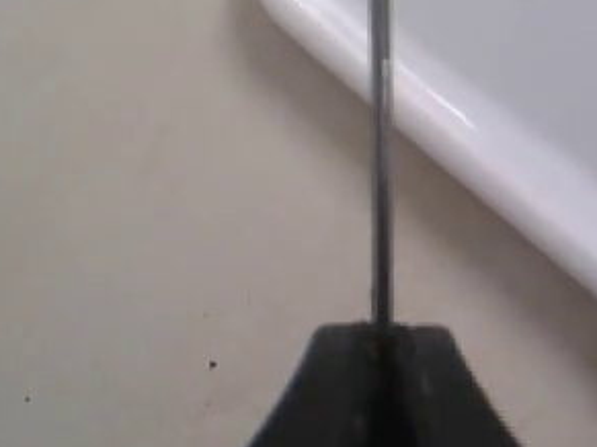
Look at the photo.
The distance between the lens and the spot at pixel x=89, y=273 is 273 mm.
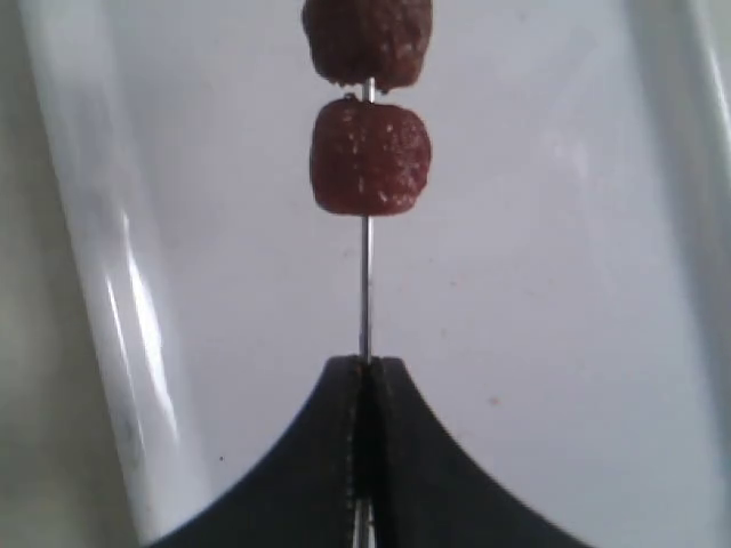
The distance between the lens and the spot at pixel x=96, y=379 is 158 mm.
